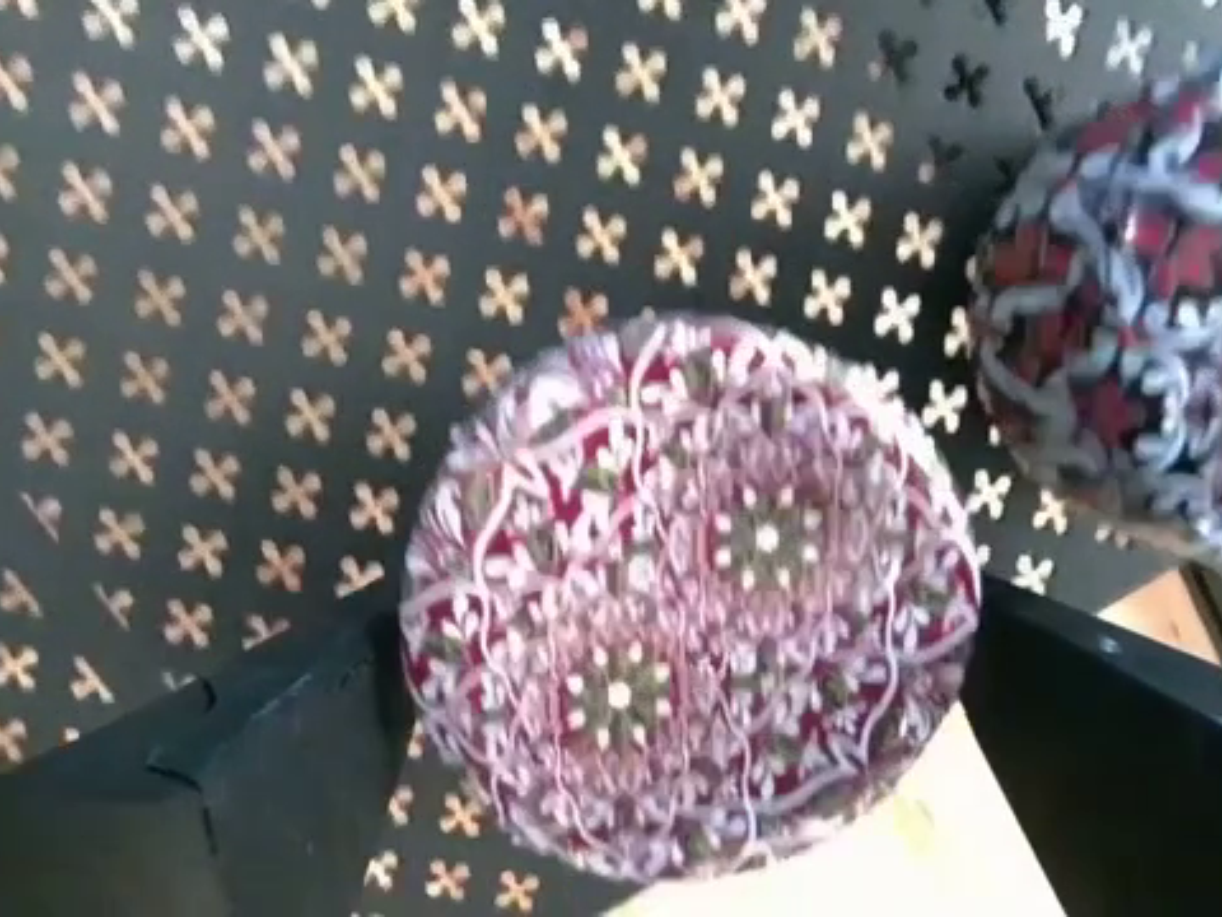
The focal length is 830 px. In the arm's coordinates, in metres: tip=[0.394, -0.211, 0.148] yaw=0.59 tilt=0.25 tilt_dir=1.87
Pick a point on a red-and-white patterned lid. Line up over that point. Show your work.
Red-and-white patterned lid: at (686, 599)
Going straight down, the gripper lands at: (705, 598)
Error right in the image ≈ -0.006 m
Error up in the image ≈ 0.006 m
Image right, in the arm's axes = (cos(yaw), sin(yaw)) = (cos(0.59), sin(0.59)) = (0.831, 0.556)
Image up, in the arm's axes = (-sin(yaw), cos(yaw)) = (-0.556, 0.831)
Move = error right × image right + error up × image up = -0.006 × (0.831, 0.556) + 0.006 × (-0.556, 0.831) = (-0.008, 0.002) m
Target = tip + move = (0.394, -0.211) + (-0.008, 0.002) = (0.386, -0.209) m
Distance to move = √((-0.008)² + 0.002²) = 0.008 m
Lined up before moving (within 0.02 m)? 0.008 < 0.02, so yes
